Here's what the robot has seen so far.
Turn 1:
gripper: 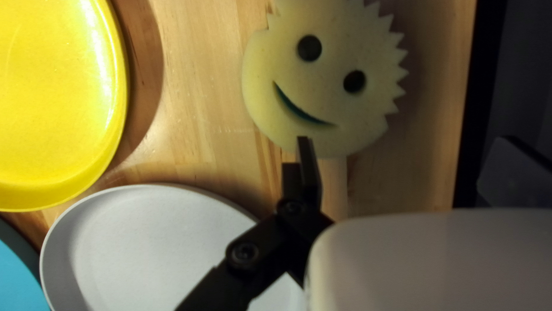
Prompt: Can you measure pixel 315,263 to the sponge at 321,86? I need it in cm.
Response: about 13.1 centimetres

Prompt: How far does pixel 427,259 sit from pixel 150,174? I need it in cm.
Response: about 23.9 centimetres

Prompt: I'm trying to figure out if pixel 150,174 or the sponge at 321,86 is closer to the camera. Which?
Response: the sponge at 321,86

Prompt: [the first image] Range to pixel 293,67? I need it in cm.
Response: about 18.0 centimetres

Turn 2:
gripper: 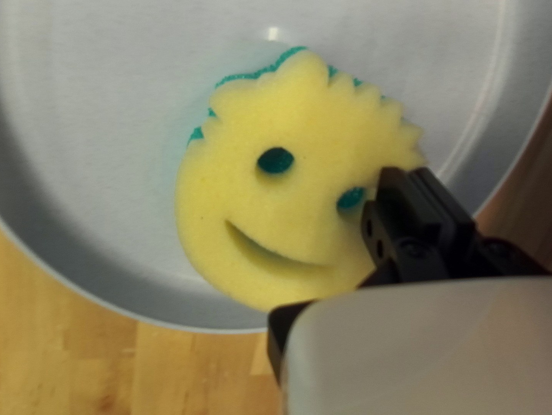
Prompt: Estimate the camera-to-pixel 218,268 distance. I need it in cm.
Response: about 16.4 centimetres

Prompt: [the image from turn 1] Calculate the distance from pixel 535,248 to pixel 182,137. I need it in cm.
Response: about 22.3 centimetres

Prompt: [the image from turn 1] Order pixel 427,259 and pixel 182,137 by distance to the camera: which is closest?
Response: pixel 427,259

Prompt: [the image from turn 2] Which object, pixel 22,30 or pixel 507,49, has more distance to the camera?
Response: pixel 507,49

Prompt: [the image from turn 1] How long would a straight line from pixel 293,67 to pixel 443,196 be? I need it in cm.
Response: about 16.5 centimetres

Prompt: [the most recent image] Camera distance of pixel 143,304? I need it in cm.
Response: about 18.8 centimetres

